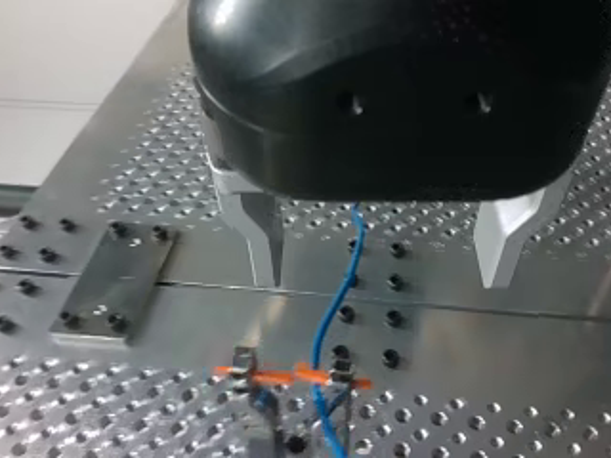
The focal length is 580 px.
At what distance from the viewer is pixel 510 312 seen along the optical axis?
36.3cm

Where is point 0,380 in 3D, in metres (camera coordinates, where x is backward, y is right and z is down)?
(-0.346, -0.176, 0.088)

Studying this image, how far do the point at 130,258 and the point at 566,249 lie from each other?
0.30 meters

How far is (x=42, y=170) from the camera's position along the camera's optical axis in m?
1.64

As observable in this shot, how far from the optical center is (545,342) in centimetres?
34.4

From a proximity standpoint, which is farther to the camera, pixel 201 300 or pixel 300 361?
pixel 201 300

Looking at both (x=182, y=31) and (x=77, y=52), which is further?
(x=77, y=52)

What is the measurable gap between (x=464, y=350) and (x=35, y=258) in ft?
0.98

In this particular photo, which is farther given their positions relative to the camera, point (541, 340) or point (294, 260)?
point (294, 260)

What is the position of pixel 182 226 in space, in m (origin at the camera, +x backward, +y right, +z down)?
(-0.435, -0.091, -0.002)

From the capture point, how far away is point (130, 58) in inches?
66.25

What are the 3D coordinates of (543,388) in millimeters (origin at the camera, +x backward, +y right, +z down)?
(-322, 136, 91)

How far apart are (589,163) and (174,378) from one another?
1.192ft

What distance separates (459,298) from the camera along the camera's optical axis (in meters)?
0.37

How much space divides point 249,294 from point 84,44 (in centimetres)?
152.2

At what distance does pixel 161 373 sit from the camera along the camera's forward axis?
34.4 centimetres

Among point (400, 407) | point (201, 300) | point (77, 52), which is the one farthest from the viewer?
point (77, 52)

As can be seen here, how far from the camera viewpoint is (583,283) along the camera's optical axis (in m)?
0.38

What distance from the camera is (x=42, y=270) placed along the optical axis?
0.41 metres

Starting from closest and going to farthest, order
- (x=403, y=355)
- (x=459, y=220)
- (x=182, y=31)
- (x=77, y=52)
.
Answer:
(x=403, y=355) → (x=459, y=220) → (x=182, y=31) → (x=77, y=52)

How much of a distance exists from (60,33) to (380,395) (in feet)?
5.40

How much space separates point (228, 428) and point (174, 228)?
6.67 inches

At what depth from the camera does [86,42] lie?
1671 millimetres
